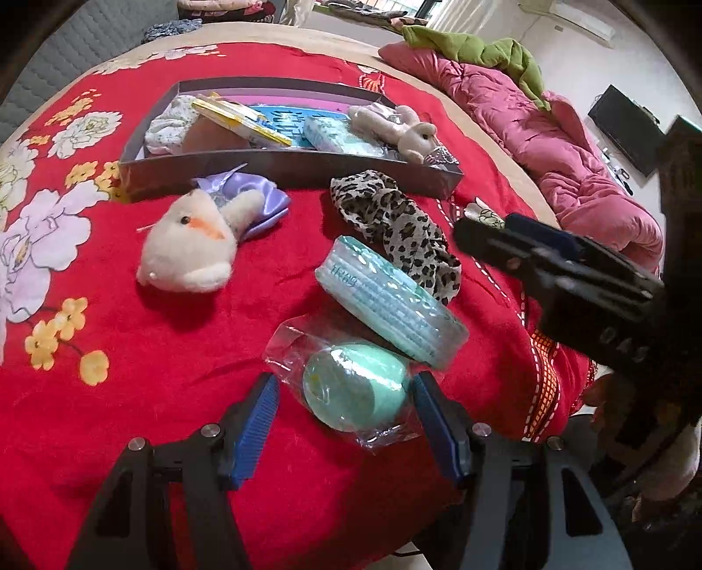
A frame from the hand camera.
As for the small beige plush at (408, 132) and the yellow packet at (241, 121), the farther away is the small beige plush.
The spot at pixel (215, 269) has a depth from the camera of 0.102m.
The actual distance between the small beige plush at (408, 132) and the spot at pixel (278, 293) is close to 0.179m.
The difference in camera distance, the tissue pack at (342, 138) minus the spot at pixel (194, 272), is 0.102m.
